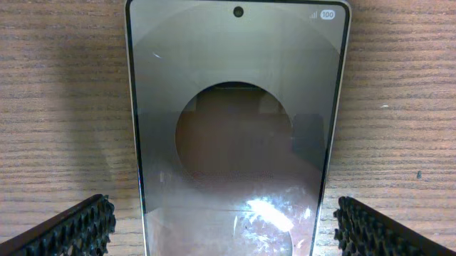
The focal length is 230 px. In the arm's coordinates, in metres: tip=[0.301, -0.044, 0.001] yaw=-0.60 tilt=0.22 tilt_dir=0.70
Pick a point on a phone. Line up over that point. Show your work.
Phone: pixel (236, 60)
Spot straight below the gripper: (226, 203)
Gap right in the image ~ 0.003 m
Gap up in the image ~ 0.059 m
Image right, in the arm's axes = (cos(yaw), sin(yaw)) = (cos(-0.60), sin(-0.60)) = (0.825, -0.565)
Image up, in the arm's axes = (-sin(yaw), cos(yaw)) = (0.565, 0.825)
Move = gap right * image right + gap up * image up = 0.003 * (0.825, -0.565) + 0.059 * (0.565, 0.825) = (0.036, 0.047) m
Goal = tip + move = (0.301, -0.044) + (0.036, 0.047) = (0.337, 0.003) m
Distance to move = sqrt(0.036**2 + 0.047**2) = 0.059 m
Already lined up (within 0.02 m)? 0.059 >= 0.02, so no
